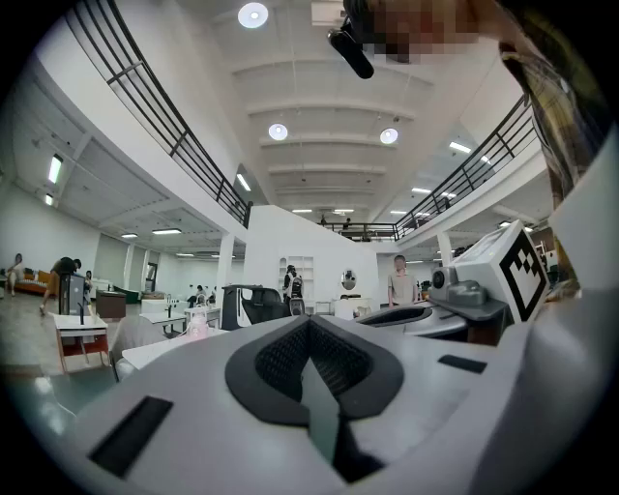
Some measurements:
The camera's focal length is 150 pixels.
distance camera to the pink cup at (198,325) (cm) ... 62.1
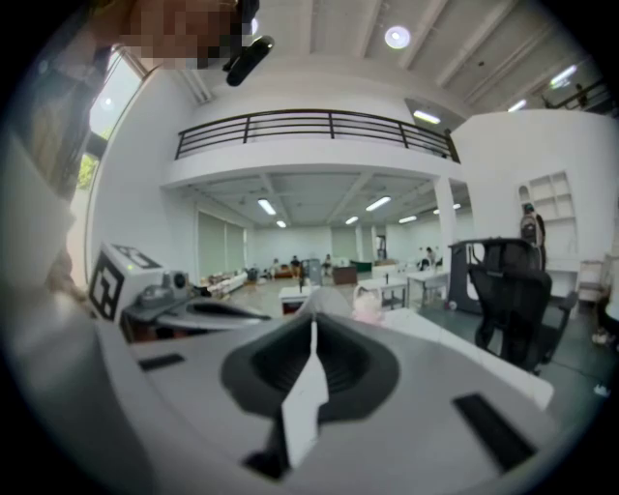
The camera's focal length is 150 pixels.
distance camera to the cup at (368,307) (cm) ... 44.6
